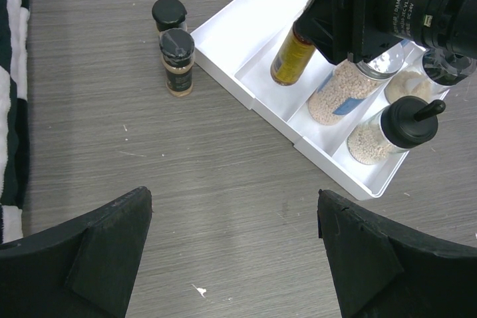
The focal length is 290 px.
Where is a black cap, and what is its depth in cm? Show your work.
Location: (408, 121)
Endpoints: (408, 148), (415, 97)
Apparent size = sqrt((415 - 408)^2 + (148 - 97)^2) = 51 px
Actual size ≈ 6.1 cm
Distance from the camera = focal length * actual size / apparent size = 290 * 6.1 / 51 = 34.7 cm
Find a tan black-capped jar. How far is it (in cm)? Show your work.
Location: (175, 40)
Endpoints: (163, 64), (194, 61)
Apparent size = sqrt((194 - 163)^2 + (64 - 61)^2) = 31 px
Actual size ≈ 3.8 cm
Distance from the camera = focal length * actual size / apparent size = 290 * 3.8 / 31 = 35.5 cm
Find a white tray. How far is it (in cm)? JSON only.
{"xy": [239, 38], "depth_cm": 46.8}
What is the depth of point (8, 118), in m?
0.31
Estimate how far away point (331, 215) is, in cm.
12.7
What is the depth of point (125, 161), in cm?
39.6
